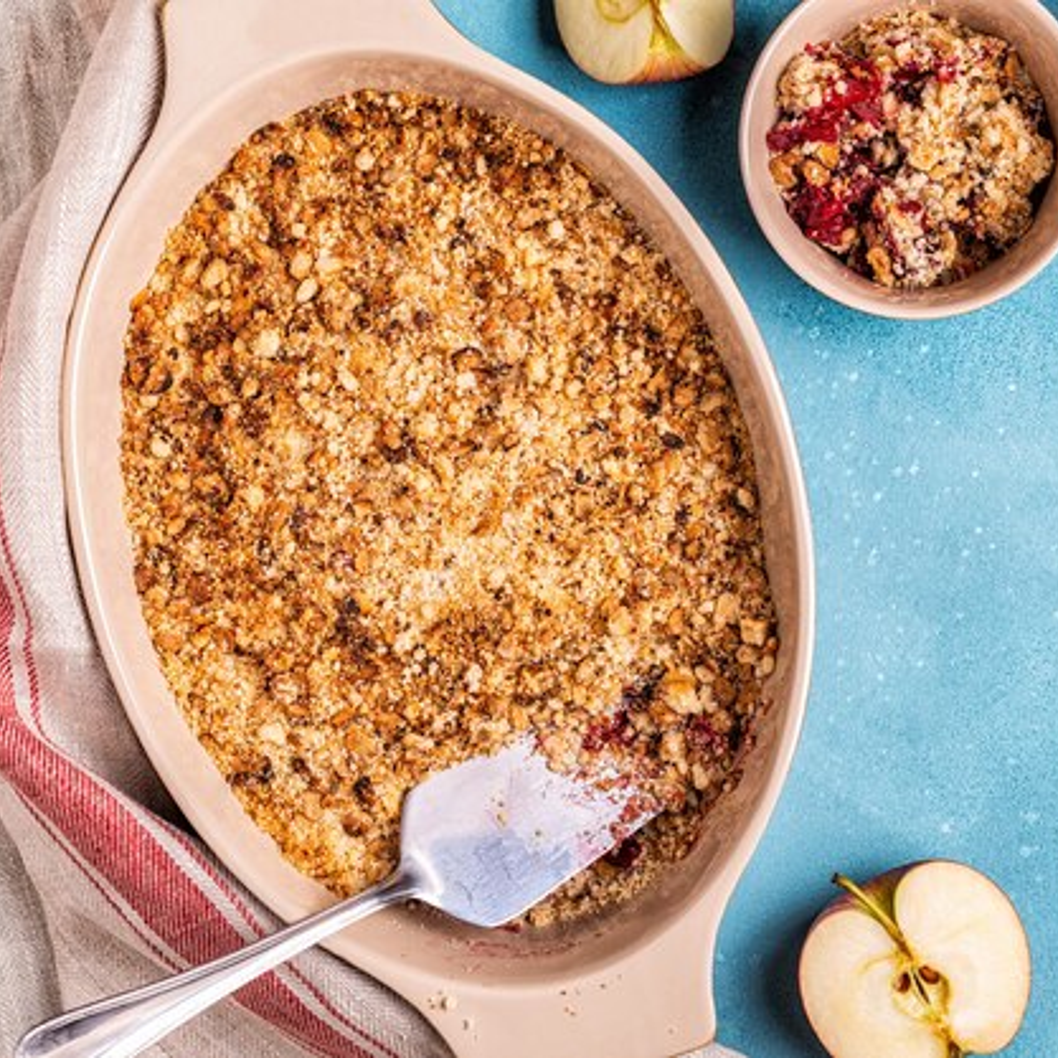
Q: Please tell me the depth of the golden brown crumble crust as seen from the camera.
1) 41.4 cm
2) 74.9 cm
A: 2
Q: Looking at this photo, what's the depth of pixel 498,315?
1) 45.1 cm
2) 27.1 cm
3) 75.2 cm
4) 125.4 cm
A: 3
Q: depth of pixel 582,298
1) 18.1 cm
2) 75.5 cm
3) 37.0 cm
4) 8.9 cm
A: 2
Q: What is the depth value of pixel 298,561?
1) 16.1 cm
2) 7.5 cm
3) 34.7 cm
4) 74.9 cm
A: 4
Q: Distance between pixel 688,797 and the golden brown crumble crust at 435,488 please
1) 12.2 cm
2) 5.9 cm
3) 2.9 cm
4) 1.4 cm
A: 1
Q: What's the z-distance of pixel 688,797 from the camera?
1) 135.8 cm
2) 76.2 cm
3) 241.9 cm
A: 2
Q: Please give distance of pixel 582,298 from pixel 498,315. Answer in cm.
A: 2.6 cm.
